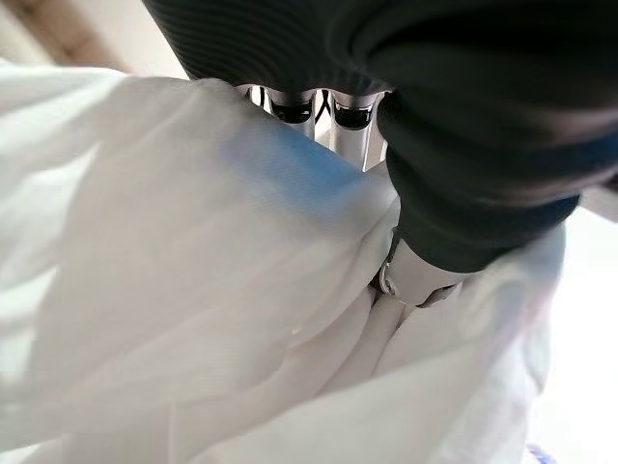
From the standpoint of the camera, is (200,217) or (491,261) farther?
(200,217)

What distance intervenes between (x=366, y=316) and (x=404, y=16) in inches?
3.29

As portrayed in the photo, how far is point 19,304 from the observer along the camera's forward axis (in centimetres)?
11.0

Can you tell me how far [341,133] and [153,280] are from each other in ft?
0.276

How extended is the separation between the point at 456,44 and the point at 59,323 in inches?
5.44

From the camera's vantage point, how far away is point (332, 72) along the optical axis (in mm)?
64

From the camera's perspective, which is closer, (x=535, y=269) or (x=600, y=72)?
(x=600, y=72)

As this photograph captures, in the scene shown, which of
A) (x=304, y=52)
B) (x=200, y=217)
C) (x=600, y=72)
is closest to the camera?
(x=600, y=72)

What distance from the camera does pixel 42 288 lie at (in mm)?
111

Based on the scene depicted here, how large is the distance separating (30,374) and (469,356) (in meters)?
0.142

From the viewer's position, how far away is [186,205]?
0.090 metres

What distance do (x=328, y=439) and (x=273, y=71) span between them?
0.320ft

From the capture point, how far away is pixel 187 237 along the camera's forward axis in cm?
9.0

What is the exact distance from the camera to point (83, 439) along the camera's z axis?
0.351 feet

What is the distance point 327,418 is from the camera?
0.090m

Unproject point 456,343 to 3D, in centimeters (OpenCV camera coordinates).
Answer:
(3.3, 2.2, 7.1)

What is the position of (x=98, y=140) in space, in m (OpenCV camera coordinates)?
(-0.078, -0.039, 0.107)

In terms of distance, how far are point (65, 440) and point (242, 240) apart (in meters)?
0.104

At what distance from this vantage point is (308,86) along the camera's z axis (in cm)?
7.0

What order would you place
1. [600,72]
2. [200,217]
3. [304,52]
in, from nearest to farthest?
[600,72], [304,52], [200,217]

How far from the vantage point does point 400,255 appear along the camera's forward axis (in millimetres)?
76

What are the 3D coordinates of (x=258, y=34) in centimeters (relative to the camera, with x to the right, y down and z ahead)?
(-1.1, -3.9, 5.5)

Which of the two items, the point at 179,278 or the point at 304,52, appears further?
the point at 179,278
